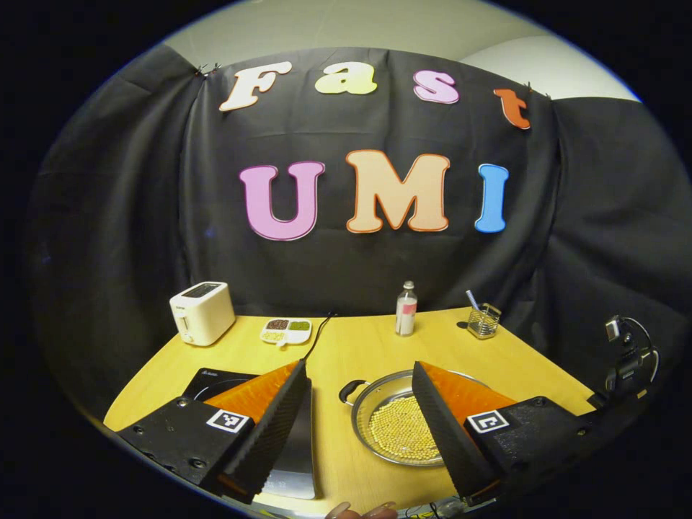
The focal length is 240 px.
Operator: Seen from the camera, which is farther off, the white toaster located at [200, 311] or the divided dish located at [287, 330]?
[A] the divided dish [B] the white toaster
Robot: A
Operator: Can you tell me whether the pot located at [375, 396] or the small bottle located at [405, 308] is closer to the camera?
[A] the small bottle [B] the pot
Robot: B
Operator: Tell me which of the spot at pixel [170, 238] and the cooktop located at [218, 382] sits nearer to the lens.
[A] the cooktop located at [218, 382] [B] the spot at pixel [170, 238]
Robot: A
Operator: How much further from the lens than the spot at pixel [285, 380] is the spot at pixel [392, 344]?
[A] 34 cm [B] 49 cm
Robot: B
Operator: Camera-to-spot at pixel [551, 246] range?
[A] 68 cm [B] 48 cm
Robot: A
Operator: depth of the spot at pixel [458, 238] relative to the spot at pixel [380, 425], how much more
[A] 5 cm [B] 44 cm [C] 22 cm [D] 11 cm
Robot: B
